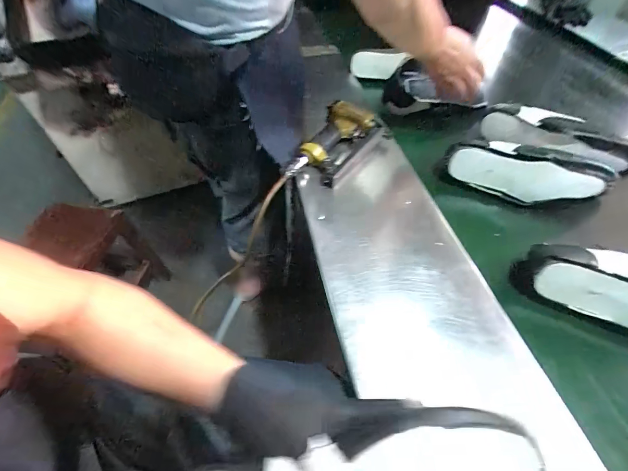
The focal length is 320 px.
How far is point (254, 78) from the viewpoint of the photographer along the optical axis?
0.61 meters

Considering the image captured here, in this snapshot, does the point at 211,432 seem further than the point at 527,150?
No

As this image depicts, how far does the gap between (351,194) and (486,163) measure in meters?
0.25

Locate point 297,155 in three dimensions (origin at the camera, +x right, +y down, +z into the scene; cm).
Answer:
(-3.0, -14.8, 58.6)

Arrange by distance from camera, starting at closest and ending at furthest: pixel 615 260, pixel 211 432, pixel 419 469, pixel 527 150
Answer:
pixel 419 469 → pixel 211 432 → pixel 615 260 → pixel 527 150

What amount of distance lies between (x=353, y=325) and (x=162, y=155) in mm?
996

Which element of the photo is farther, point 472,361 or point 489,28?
point 489,28

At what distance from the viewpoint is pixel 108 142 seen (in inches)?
44.00

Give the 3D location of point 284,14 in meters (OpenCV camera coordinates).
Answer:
(-0.044, -0.333, 0.484)

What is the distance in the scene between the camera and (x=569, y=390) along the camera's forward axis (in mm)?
387

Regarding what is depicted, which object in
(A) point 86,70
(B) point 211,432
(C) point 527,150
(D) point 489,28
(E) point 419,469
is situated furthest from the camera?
(D) point 489,28

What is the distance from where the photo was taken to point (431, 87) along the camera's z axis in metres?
0.81

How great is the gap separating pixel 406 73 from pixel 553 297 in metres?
0.60

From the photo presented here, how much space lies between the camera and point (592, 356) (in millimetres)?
395

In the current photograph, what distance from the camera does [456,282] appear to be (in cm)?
44.9

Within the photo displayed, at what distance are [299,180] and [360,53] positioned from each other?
1.474ft

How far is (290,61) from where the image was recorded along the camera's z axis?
59.0 centimetres

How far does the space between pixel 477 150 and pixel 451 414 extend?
0.47 metres

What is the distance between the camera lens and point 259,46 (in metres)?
0.53

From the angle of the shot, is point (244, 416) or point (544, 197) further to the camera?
point (544, 197)

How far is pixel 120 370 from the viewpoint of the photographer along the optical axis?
31.1cm

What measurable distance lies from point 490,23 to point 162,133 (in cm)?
174.5

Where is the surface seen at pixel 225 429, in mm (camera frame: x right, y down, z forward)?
(-103, 228, 373)
